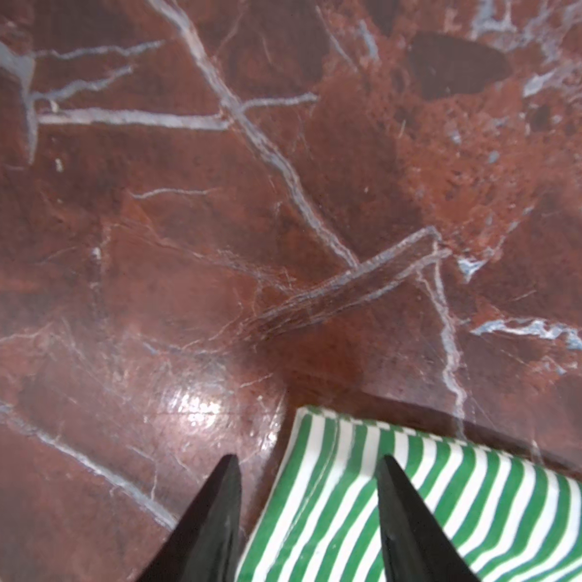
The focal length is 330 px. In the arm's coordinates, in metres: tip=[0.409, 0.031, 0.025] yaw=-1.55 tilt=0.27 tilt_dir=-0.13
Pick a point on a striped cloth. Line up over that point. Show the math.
Striped cloth: at (529, 524)
Spot straight below the gripper: (309, 459)
Error right in the picture ≈ 0.074 m
Error up in the picture ≈ -0.025 m
Picture right, in the arm's axes = (cos(yaw), sin(yaw)) = (cos(-1.55), sin(-1.55)) = (0.021, -1.000)
Picture up, in the arm's axes = (-sin(yaw), cos(yaw)) = (1.000, 0.021)
Move = error right × picture right + error up × picture up = 0.074 × (0.021, -1.000) + (-0.025) × (1.000, 0.021) = (-0.023, -0.075) m
New position = tip + move = (0.409, 0.031) + (-0.023, -0.075) = (0.386, -0.044) m
Length of the move = √((-0.023)² + (-0.075)²) = 0.078 m
Lined up before moving (within 0.02 m)? 0.078 ≥ 0.02, so no
